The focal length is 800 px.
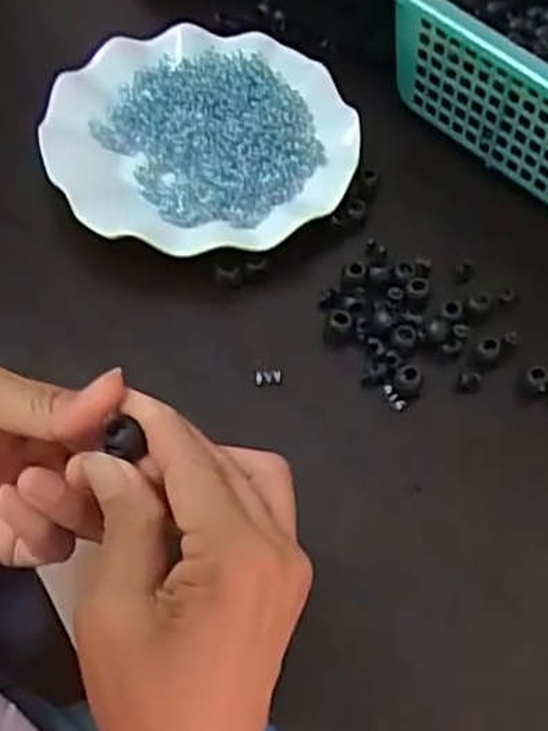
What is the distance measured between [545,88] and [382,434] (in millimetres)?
196

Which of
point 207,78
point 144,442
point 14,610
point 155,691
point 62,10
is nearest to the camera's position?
point 155,691

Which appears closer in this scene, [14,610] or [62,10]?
[62,10]

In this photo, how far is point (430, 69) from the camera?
0.48 meters

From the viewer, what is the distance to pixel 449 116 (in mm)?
500

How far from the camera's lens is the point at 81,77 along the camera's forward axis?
0.50 m

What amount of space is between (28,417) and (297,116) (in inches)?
10.99

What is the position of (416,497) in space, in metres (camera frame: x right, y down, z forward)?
(0.070, 0.065, 0.394)

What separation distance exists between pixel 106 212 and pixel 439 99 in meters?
0.22

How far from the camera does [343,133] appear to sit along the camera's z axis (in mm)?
477

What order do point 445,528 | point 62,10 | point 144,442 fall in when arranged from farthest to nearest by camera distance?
point 62,10 > point 445,528 > point 144,442

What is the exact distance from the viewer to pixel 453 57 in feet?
1.49

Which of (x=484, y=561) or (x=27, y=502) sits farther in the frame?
(x=484, y=561)

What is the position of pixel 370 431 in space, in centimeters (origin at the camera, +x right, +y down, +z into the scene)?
(4.9, 3.4, 40.8)

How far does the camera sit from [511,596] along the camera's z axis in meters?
0.37

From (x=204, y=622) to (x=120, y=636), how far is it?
26 mm

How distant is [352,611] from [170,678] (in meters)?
0.14

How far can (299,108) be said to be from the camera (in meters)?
0.49

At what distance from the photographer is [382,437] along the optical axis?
16.00 inches

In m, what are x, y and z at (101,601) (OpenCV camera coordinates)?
(-0.054, 0.074, 0.248)

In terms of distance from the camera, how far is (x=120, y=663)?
0.24 metres

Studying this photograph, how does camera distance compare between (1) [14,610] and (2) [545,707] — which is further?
(1) [14,610]

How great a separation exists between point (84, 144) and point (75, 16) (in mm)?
196
